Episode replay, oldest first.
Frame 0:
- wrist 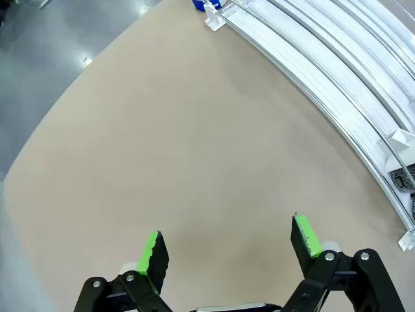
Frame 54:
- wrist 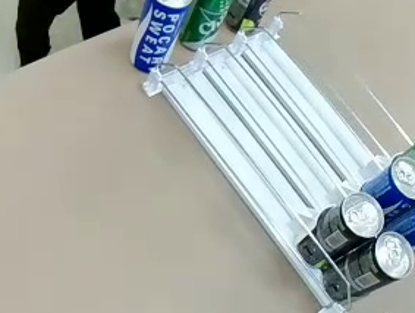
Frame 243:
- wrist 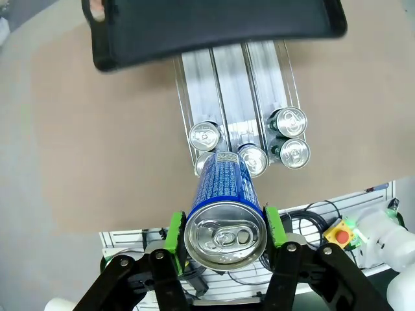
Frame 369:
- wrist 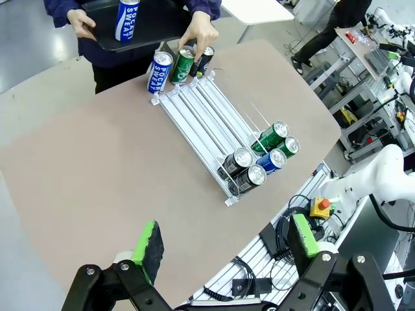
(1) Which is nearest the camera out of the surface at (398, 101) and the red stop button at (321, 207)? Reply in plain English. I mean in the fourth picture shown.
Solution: The nearer one is the red stop button at (321, 207).
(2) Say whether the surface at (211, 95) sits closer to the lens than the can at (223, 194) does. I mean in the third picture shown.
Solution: No.
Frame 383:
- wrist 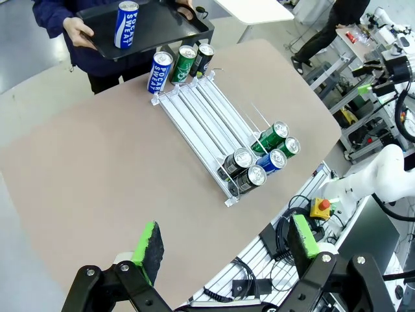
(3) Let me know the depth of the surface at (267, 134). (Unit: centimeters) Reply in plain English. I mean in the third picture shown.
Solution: Maybe 50.4 centimetres.
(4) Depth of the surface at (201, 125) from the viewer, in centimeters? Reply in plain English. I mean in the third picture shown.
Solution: The surface at (201, 125) sits about 40.1 centimetres away.
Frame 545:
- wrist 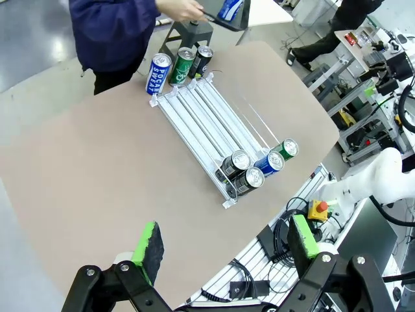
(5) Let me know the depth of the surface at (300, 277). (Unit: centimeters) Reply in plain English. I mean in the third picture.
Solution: I'd estimate 9.7 centimetres.
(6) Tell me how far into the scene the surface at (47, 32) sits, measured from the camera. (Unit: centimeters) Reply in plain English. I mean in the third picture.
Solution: 57.6 centimetres.
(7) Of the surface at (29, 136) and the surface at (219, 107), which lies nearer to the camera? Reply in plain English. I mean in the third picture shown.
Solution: I'd say the surface at (219, 107).
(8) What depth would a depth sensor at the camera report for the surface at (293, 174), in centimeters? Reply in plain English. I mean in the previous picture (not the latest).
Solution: 76.0 centimetres from the camera.
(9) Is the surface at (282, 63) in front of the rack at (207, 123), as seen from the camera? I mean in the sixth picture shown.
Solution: No.
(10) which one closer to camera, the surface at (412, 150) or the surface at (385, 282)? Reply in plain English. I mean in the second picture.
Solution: The surface at (385, 282) is closer to the camera.
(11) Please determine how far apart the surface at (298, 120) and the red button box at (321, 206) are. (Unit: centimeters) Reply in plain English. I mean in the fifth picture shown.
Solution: Estimated: 35.1 centimetres.
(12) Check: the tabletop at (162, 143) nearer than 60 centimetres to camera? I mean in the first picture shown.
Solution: Yes.
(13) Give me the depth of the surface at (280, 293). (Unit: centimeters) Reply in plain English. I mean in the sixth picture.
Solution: The camera is 73.1 centimetres from the surface at (280, 293).
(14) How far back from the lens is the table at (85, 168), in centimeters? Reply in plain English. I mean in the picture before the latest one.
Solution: Approximately 53.2 centimetres.
